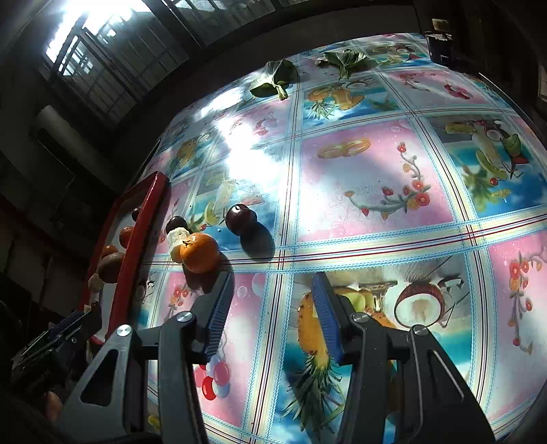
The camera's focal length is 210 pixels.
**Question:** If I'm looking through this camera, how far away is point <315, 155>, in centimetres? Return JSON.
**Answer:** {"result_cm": 19.6}

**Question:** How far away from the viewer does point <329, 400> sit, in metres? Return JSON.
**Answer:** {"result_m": 0.087}

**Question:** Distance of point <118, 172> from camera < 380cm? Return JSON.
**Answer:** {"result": true}

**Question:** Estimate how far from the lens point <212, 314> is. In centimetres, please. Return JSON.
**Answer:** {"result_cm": 8.0}

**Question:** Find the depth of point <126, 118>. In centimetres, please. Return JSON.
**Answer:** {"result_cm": 130.3}

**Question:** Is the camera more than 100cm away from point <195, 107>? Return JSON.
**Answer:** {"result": false}

